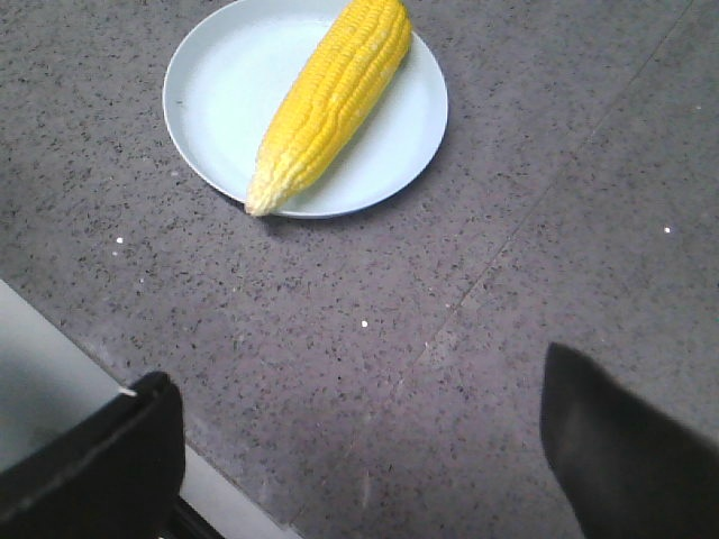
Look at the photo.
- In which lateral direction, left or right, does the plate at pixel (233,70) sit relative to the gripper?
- Looks like left.
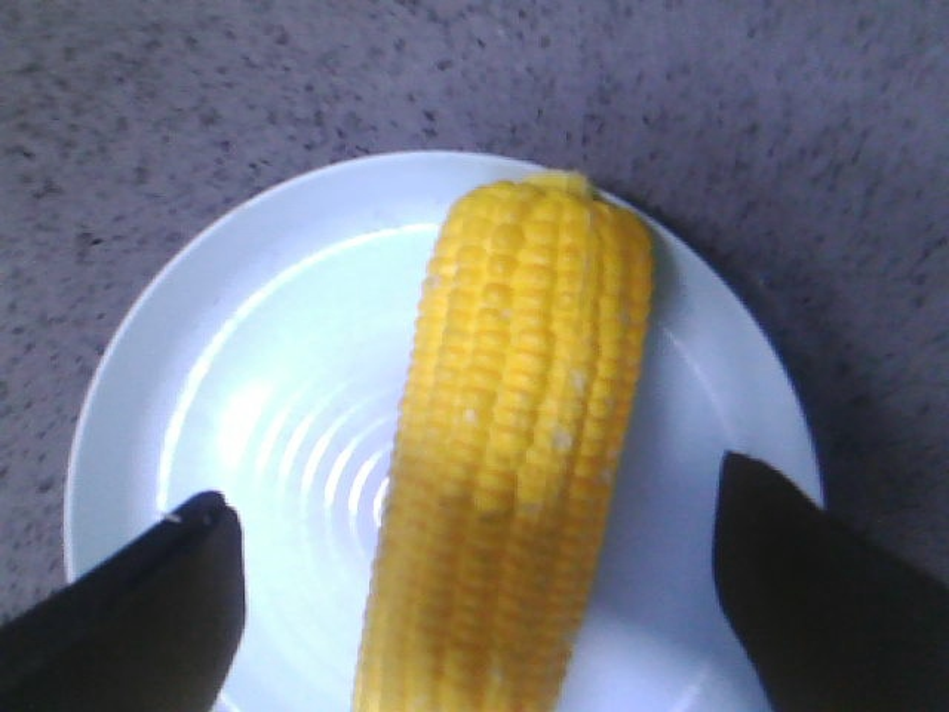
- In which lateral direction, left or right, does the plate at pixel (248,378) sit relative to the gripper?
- Looks like left.
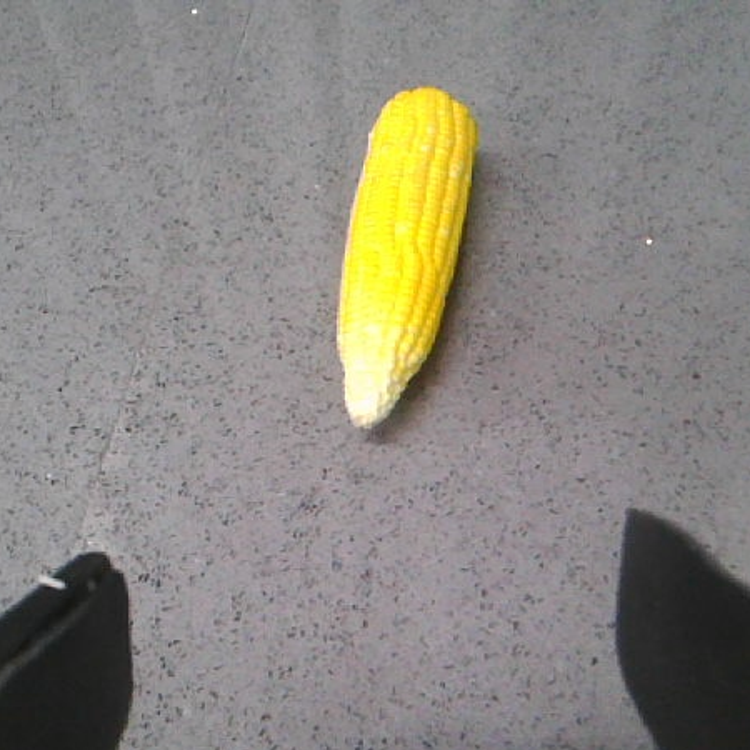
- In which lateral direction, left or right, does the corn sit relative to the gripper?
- Looks like right.
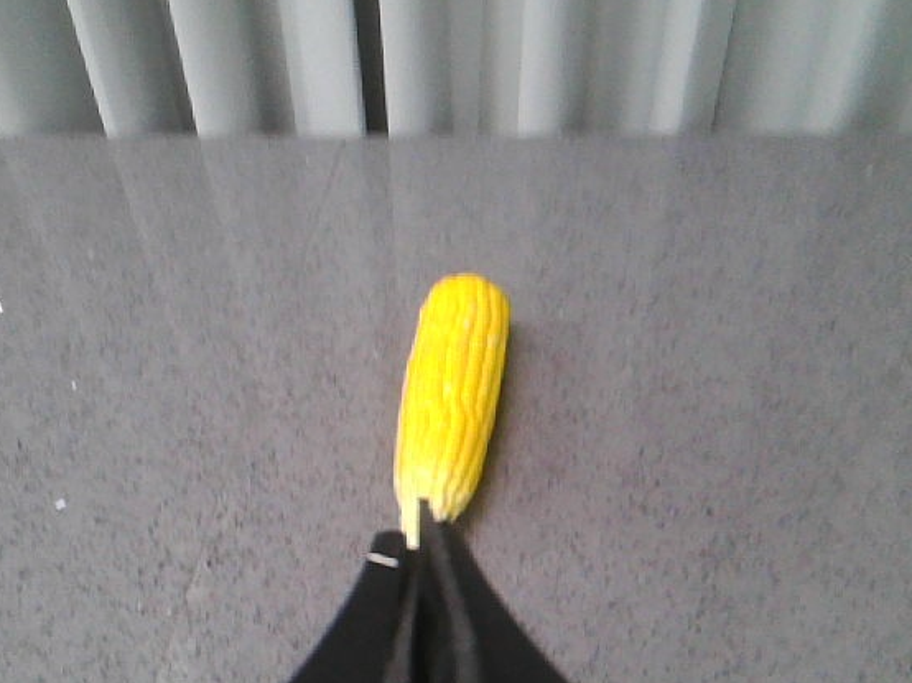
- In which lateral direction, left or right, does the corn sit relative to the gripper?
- Looks like right.
